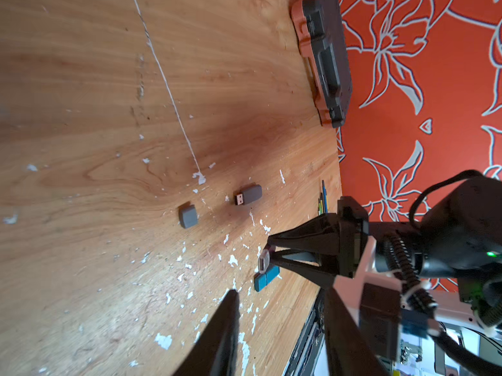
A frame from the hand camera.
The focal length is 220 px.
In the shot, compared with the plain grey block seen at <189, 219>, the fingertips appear lower.
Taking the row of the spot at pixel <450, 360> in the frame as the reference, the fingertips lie above it.
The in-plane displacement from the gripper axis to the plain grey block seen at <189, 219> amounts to 8.7 cm left and 3.8 cm down.
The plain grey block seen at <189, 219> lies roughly 13.9 cm from the fingertips.
